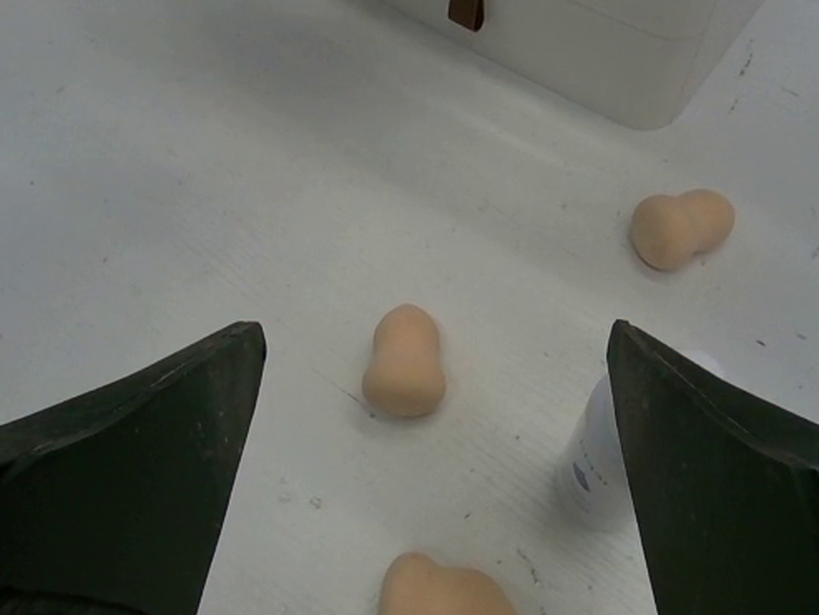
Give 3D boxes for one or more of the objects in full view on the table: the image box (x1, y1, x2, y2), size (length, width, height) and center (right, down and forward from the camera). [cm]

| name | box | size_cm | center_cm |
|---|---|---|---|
| beige peanut-shaped object | [362, 304, 447, 417] | [5.1, 3.7, 3.5] | [-0.1, 2.7, 32.2] |
| beige peanut-shaped object | [631, 189, 736, 271] | [5.1, 3.3, 3.7] | [14.3, -3.6, 32.9] |

